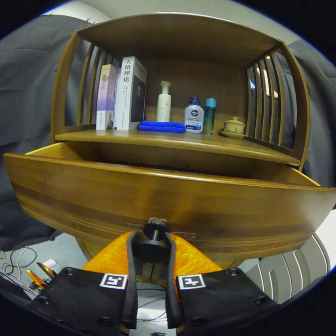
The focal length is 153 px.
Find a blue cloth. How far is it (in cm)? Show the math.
Location: (161, 126)
Opposite edges: (139, 125), (186, 128)
Size in pixels = √((186 − 139)² + (128 − 125)²) = 47 px
Physical size ≈ 13.4 cm
Distance from the camera = focal length × physical size / size in pixels = 153 × 13.4 / 47 = 43.6 cm
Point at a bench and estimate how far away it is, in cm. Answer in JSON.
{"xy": [179, 140], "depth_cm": 25.3}
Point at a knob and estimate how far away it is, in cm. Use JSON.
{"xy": [154, 229], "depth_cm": 13.2}
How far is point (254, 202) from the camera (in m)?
0.121
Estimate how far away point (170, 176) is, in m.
0.125
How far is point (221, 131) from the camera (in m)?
0.462
